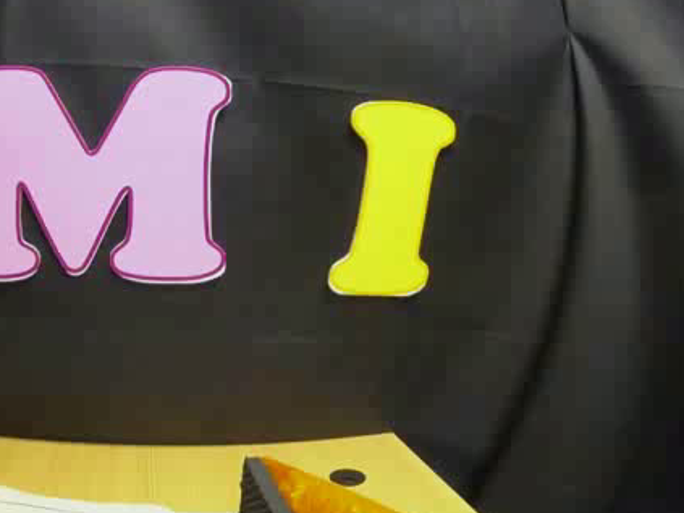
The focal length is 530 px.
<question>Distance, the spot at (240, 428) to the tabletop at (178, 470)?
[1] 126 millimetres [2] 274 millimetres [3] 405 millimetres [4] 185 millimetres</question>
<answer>1</answer>
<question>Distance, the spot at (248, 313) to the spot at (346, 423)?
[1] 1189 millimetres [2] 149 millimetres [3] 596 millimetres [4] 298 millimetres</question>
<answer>4</answer>
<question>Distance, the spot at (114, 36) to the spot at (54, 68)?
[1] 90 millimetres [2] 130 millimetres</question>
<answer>1</answer>
